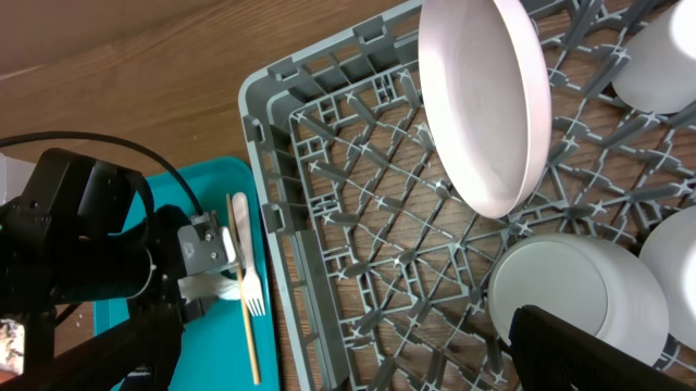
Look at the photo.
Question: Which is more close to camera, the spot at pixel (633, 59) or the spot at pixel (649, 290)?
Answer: spot at pixel (649, 290)

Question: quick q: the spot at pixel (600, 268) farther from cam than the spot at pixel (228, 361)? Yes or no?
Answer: No.

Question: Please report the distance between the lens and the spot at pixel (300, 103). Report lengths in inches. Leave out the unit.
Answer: 16.5

